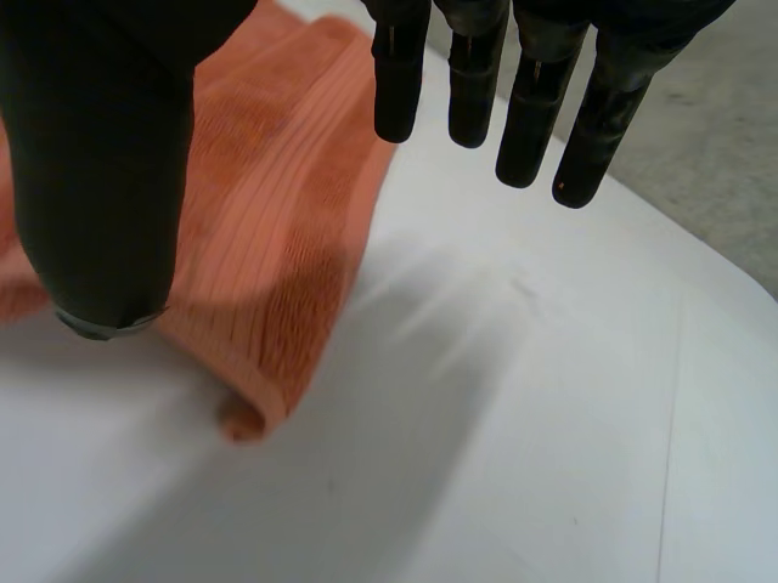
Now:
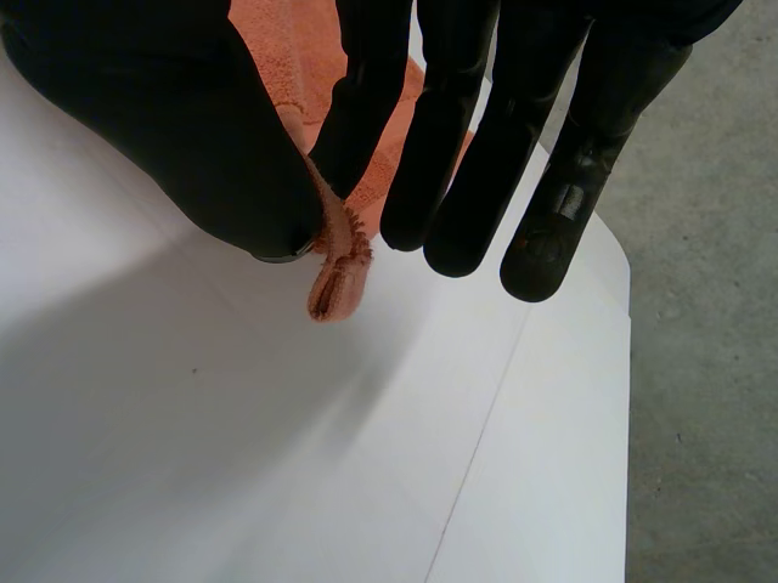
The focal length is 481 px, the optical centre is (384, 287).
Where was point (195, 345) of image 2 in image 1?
[328, 460]
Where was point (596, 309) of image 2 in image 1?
[756, 360]
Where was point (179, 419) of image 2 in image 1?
[323, 547]
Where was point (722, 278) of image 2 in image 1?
out of view
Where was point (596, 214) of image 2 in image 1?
[720, 255]
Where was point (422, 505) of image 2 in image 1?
out of view
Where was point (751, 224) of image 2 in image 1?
out of view
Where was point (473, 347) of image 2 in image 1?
[624, 425]
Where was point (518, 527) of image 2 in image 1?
out of view
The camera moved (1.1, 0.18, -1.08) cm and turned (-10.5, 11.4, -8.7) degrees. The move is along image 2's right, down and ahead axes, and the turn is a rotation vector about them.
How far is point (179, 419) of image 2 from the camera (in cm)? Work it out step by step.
Same point in image 1: (323, 547)
Lens distortion: small
Without the rotation = (323, 547) rotated by (10.5, -11.4, 8.7) degrees = (199, 434)
Disparity in x = 199 − 179 = 20 px
Pixels from centre = 199 − 384 = -185 px
Depth = (focal length × move right − pixels from centre × move ahead) / disparity = (481 × 1.1 − (-185) × (-1.08)) / 20 = (529.1 − 199.8) / 20 = 329.3 / 20 = 16.5 cm
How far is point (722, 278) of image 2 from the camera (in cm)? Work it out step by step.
Same point in image 1: out of view, so can't triangulate
Depth ≈ 61.6 cm
